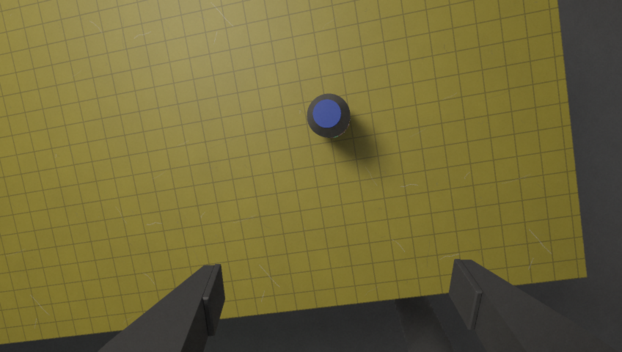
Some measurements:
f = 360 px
How far is the spot at pixel <302, 175> laterally from where the fingertips are in cm?
Left by 1.3 cm
From the wrist camera view, how far is the bottle at <328, 116> from the fingertips in cm?
27.7 cm
Should the jaws be shifted right to match up with the spot at pixel <455, 255>? (Y/N)
Y
How far must I push the gripper forward so the fingertips line up with the spot at pixel <302, 175> in cm?
36.1 cm
Measure the sideways offset of the spot at pixel <255, 181> from the jaws. In cm, please.
Left by 8.0 cm
how far ahead of the gripper tips is the spot at pixel <255, 181> along its axis
In cm, please.
36.6 cm
Depth reading at the spot at pixel <455, 255> in cm?
48.7 cm
